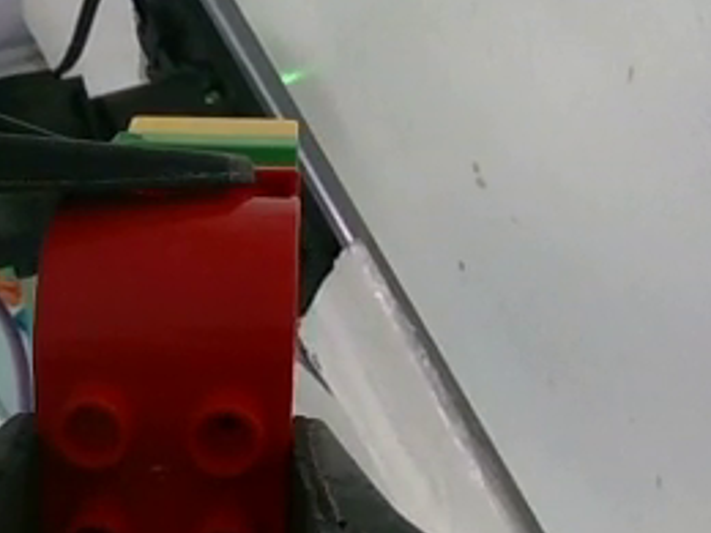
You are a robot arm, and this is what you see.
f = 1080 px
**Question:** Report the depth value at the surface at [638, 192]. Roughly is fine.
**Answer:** Roughly 31 cm.

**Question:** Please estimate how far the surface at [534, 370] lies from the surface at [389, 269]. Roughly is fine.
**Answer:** Around 9 cm.

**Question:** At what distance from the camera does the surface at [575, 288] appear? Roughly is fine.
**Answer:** Around 35 cm.

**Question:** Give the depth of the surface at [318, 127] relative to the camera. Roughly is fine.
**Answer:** 47 cm or so.

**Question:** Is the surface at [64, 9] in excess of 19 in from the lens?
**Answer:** yes

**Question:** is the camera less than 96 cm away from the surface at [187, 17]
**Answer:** yes

